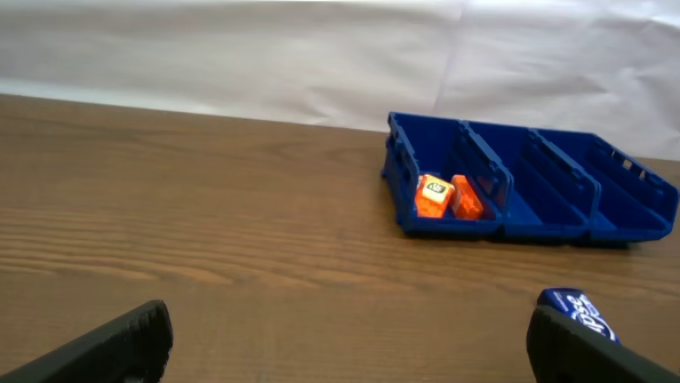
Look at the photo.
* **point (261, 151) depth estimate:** 512 millimeters
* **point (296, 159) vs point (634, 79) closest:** point (296, 159)
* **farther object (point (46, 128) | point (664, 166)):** point (664, 166)
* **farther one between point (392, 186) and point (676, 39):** point (676, 39)
